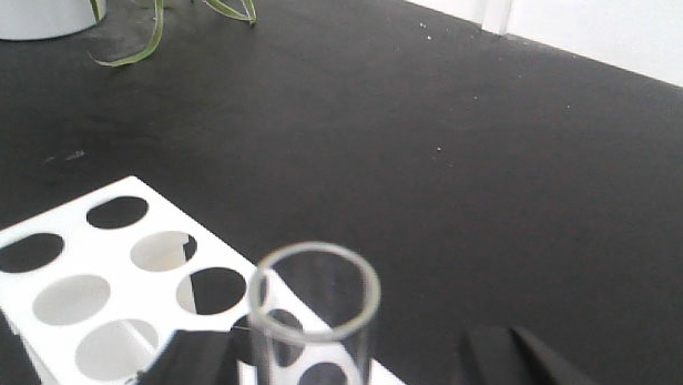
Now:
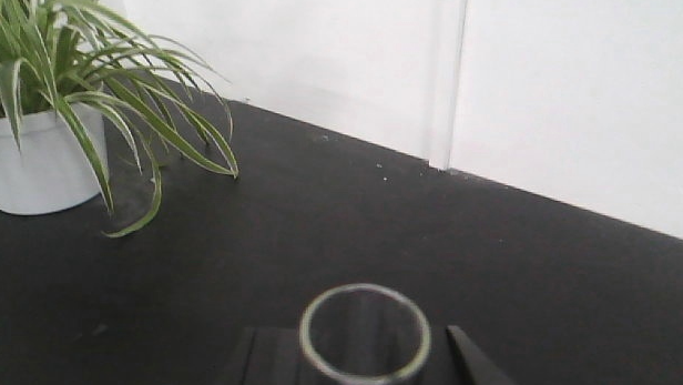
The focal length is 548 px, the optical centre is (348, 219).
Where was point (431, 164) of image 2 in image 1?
[485, 28]
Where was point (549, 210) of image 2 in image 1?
[626, 81]
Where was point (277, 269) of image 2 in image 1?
[293, 114]
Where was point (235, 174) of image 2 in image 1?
[252, 20]
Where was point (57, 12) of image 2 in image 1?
out of view
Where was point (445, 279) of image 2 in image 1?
[495, 140]
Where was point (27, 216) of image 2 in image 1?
[8, 41]
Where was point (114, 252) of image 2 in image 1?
[103, 82]
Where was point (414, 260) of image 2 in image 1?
[458, 118]
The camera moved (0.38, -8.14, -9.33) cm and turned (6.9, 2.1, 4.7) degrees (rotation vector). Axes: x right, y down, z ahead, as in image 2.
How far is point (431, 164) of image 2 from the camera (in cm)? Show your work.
Match in image 1: (485, 28)
Lens distortion: small
With the camera's turn undone = (485, 28) rotated by (-6.9, -2.1, -4.7) degrees = (447, 91)
Parallax in y = 91 - 164 = -73 px
Pixels from centre = 91 - 219 = -128 px
Depth = (focal length * move down - pixels from centre * move ahead) / parallax = (548 * (-8.14) - (-128) * (-9.33)) / (-73) = (-4460.72 - 1194.24) / (-73) = -5654.96 / (-73) = 77.5 cm
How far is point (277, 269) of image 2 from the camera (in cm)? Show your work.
Match in image 1: (293, 114)
Lens distortion: small
With the camera's turn undone = (293, 114) rotated by (-6.9, -2.1, -4.7) degrees = (268, 186)
Parallax in y = 186 - 269 = -83 px
Pixels from centre = 186 - 219 = -33 px
Depth = (focal length * move down - pixels from centre * move ahead) / parallax = (548 * (-8.14) - (-33) * (-9.33)) / (-83) = (-4460.72 - 307.89) / (-83) = -4768.61 / (-83) = 57.5 cm
